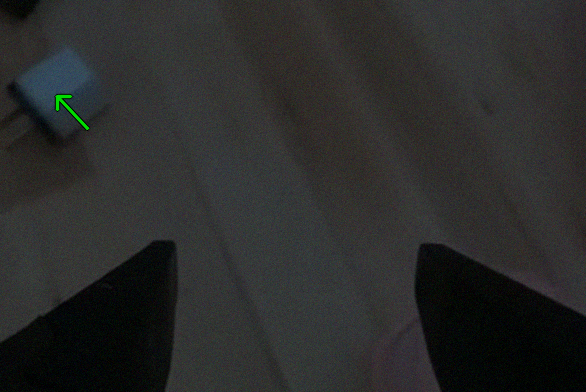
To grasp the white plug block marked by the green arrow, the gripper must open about 1.4 inches.
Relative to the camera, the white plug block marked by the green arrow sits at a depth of 10.5 inches.
